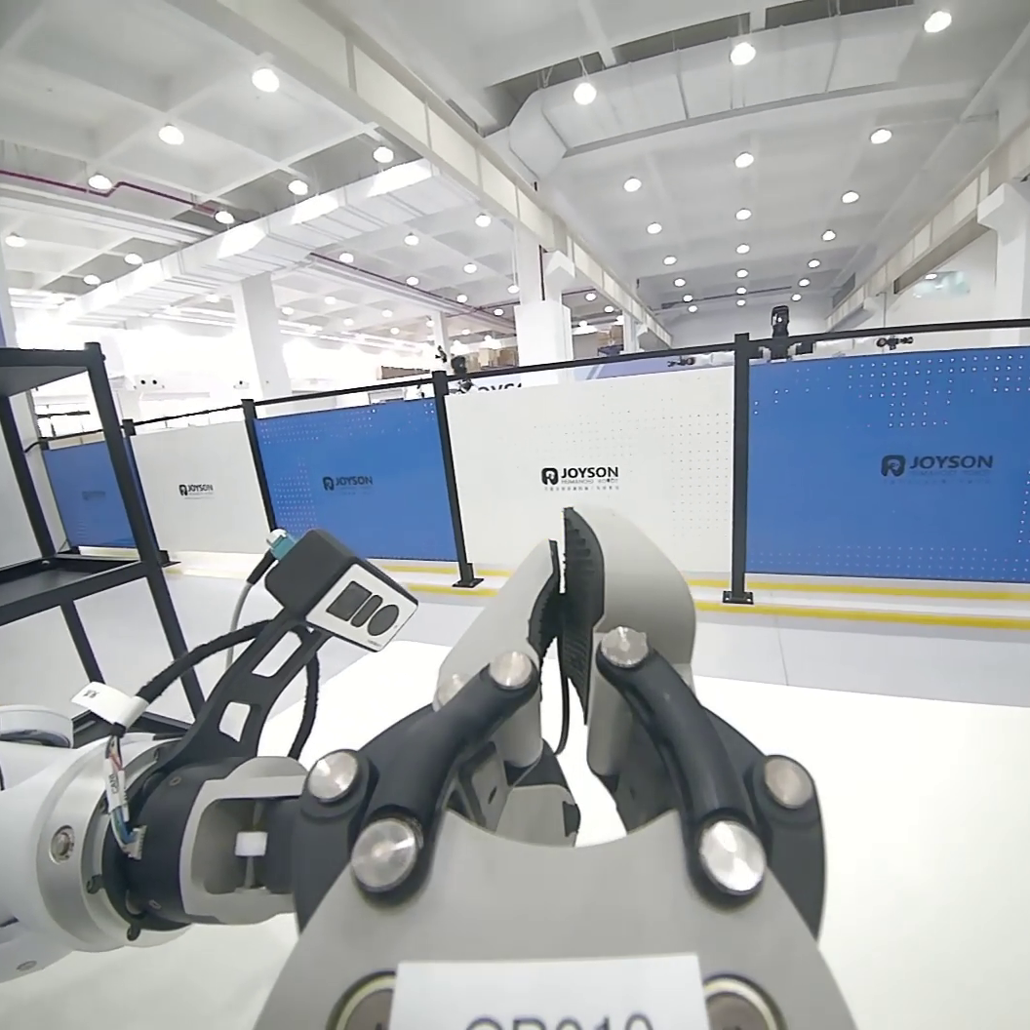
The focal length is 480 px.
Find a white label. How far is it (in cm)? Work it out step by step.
Pixel: (552, 996)
Edges: (393, 991), (702, 991)
Apparent size = 702 - 393 = 309 px
Real size ~ 3.1 cm
Distance from the camera = focal length * real size / apparent size = 480 * 3.1 / 309 = 4.8 cm
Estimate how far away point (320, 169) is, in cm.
392.0
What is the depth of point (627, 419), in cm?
224.1
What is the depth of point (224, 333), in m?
5.406
